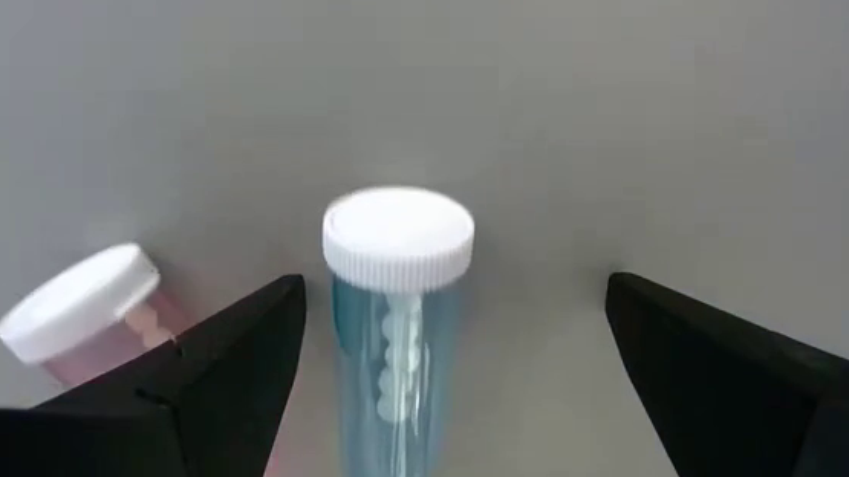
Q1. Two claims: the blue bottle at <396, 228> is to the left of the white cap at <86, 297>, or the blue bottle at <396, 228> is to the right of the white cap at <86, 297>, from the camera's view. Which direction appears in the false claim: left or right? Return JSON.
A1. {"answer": "left"}

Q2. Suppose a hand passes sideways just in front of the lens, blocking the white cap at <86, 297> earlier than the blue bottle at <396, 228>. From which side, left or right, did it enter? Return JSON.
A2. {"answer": "left"}

